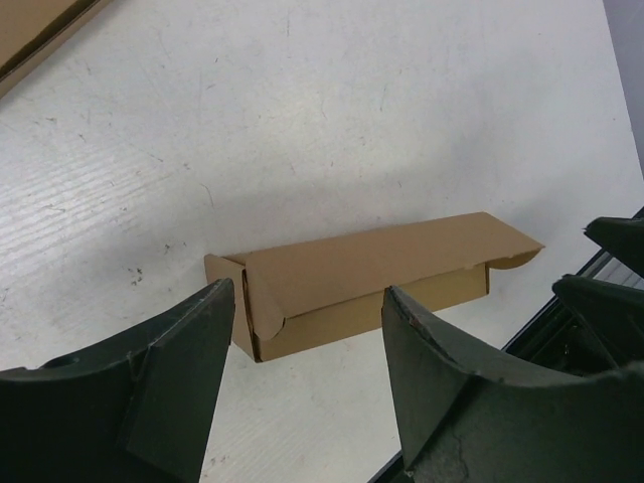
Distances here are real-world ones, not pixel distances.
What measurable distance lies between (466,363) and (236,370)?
249 millimetres

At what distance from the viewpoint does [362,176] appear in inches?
13.41

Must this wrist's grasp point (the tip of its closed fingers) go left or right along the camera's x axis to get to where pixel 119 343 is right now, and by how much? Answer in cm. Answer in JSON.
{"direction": "left", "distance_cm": 3.9}

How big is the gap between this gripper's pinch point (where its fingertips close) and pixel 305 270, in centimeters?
6.7

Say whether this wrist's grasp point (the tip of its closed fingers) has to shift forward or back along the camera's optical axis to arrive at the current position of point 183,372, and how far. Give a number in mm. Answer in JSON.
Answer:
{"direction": "back", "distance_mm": 52}

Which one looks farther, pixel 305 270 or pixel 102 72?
pixel 102 72

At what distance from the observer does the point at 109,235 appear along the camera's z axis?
252 mm

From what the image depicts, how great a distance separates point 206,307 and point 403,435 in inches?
2.62

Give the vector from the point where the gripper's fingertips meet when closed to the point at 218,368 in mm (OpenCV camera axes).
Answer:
(-28, 24, -19)

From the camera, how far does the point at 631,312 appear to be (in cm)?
20.5

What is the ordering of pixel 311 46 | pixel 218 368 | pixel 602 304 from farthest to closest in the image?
pixel 311 46, pixel 602 304, pixel 218 368

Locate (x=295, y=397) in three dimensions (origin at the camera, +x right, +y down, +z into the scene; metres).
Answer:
(-0.020, 0.123, 0.320)

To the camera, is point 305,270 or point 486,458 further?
point 305,270

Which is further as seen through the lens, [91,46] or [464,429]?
[91,46]

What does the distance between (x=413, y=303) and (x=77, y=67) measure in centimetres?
24.9

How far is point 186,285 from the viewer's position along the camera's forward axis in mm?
276

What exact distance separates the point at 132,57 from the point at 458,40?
30.0 centimetres

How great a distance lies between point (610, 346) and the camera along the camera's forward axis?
0.724 feet

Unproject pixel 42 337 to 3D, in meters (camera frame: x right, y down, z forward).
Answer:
(-0.169, 0.056, 0.238)

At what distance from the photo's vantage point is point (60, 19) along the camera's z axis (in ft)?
0.706

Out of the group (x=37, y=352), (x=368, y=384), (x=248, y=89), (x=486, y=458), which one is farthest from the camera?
(x=368, y=384)

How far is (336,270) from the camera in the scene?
220mm

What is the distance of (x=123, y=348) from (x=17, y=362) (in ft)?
0.689

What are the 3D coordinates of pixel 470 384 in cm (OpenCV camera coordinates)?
(2.3, 2.2, 6.1)

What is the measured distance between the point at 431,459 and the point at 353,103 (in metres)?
0.300

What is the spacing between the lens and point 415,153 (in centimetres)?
36.6

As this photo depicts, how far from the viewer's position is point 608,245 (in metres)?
0.264
